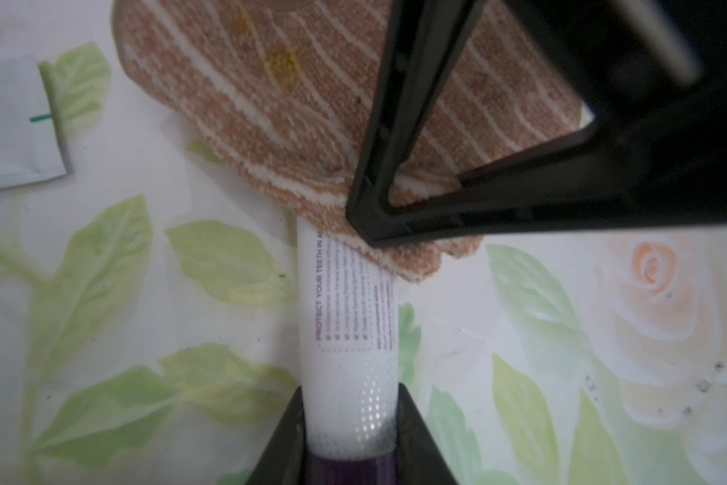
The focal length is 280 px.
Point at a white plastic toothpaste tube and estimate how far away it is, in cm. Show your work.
Position in the image: (349, 332)
Endpoints: (301, 360), (397, 358)
Span in the image = sqrt((397 - 301)^2 + (360 - 358)^2) = 96 px
Actual span ≈ 2.9 cm
Depth = focal length * actual span / span in the image = 280 * 2.9 / 96 = 8.5 cm
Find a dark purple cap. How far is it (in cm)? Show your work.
Position in the image: (338, 481)
Endpoints: (305, 477), (395, 477)
Span in the image = 395 - 305 = 90 px
Actual span ≈ 2.3 cm
Depth = focal length * actual span / span in the image = 280 * 2.3 / 90 = 7.2 cm
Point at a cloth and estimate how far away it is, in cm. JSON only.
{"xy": [276, 68], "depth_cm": 10.1}
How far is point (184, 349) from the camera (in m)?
0.094
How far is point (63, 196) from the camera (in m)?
0.099
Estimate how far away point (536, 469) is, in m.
0.106
